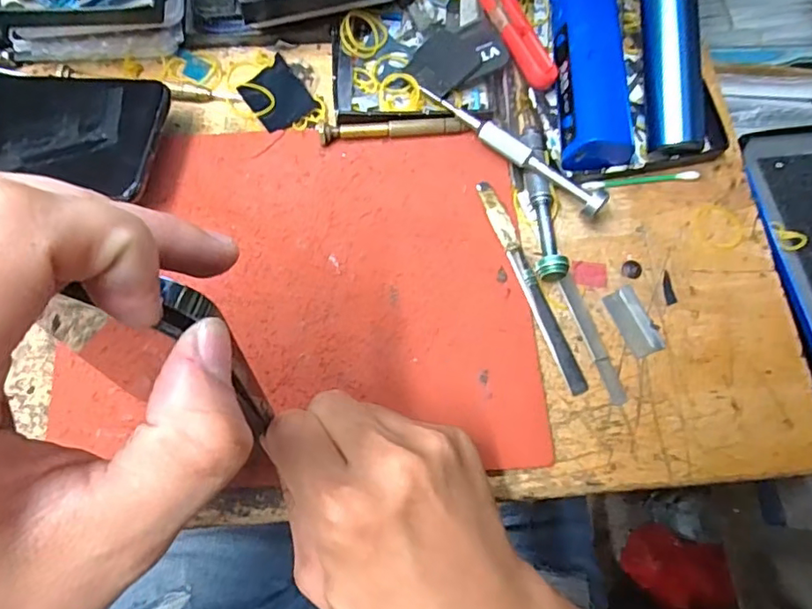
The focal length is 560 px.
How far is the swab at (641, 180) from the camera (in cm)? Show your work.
Edge pixels: (582, 186), (701, 174)
True size parallel to the image plane ≈ 7.1 cm
Size in pixels = √((701 - 582)² + (186 - 174)²) = 120 px
Distance from the camera = focal length × true size / size in pixels = 560 × 7.1 / 120 = 33.1 cm
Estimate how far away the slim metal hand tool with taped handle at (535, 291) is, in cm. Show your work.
Edge pixels: (481, 181), (581, 394)
True size parallel to the image plane ≈ 13.0 cm
Size in pixels = √((581 - 481)² + (394 - 181)²) = 235 px
Distance from the camera = focal length × true size / size in pixels = 560 × 13.0 / 235 = 31.0 cm
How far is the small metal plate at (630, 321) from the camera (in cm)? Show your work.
Edge pixels: (616, 289), (651, 354)
True size parallel to the image plane ≈ 4.0 cm
Size in pixels = √((651 - 616)² + (354 - 289)²) = 74 px
Distance from the camera = focal length × true size / size in pixels = 560 × 4.0 / 74 = 30.3 cm
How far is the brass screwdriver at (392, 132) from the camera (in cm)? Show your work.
Edge pixels: (318, 135), (466, 127)
True size parallel to the image plane ≈ 8.8 cm
Size in pixels = √((466 - 318)² + (135 - 127)²) = 148 px
Distance from the camera = focal length × true size / size in pixels = 560 × 8.8 / 148 = 33.3 cm
